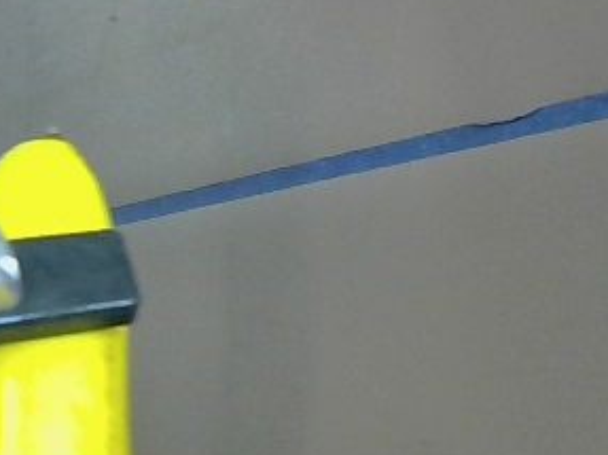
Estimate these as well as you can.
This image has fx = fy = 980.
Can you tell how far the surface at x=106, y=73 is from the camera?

51.9 centimetres.

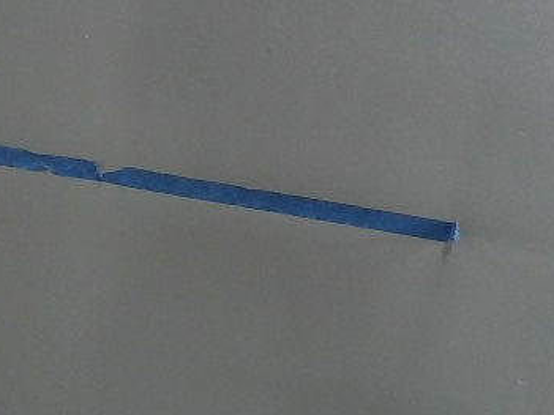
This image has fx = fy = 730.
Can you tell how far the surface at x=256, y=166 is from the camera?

36.4 centimetres.

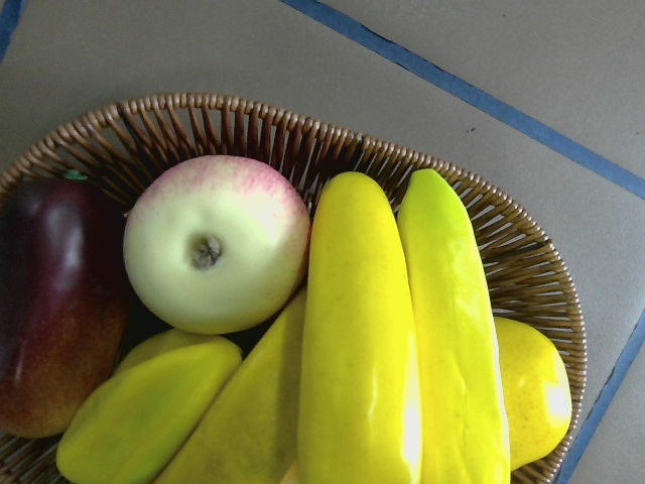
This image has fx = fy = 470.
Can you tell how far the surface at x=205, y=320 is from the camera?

18.4 centimetres.

